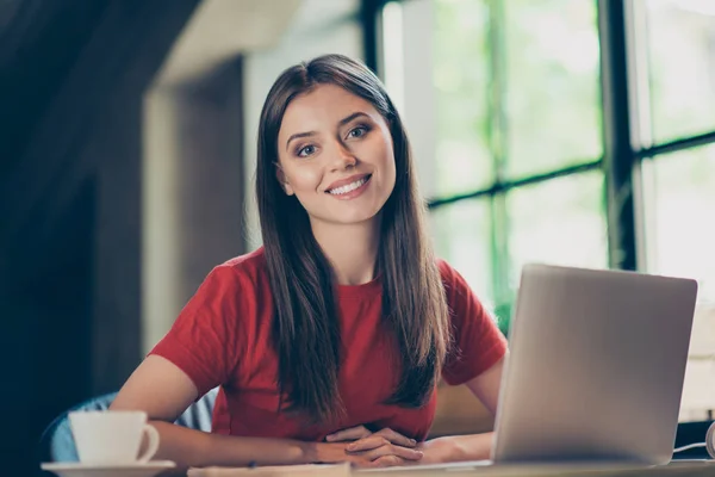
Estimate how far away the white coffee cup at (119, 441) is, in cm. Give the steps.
Edge pixels: (74, 438), (158, 436)
Real size: about 8.6 cm
Apparent size = sqrt((158 - 74)^2 + (438 - 436)^2) = 84 px
Focal length: about 1570 px
Distance from the camera = focal length * real size / apparent size = 1570 * 8.6 / 84 = 160.7 cm
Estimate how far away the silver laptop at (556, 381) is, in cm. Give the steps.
Edge pixels: (441, 465), (667, 463)
Real size: about 26.0 cm
Apparent size = sqrt((667 - 441)^2 + (465 - 463)^2) = 226 px
Distance from the camera = focal length * real size / apparent size = 1570 * 26.0 / 226 = 180.6 cm
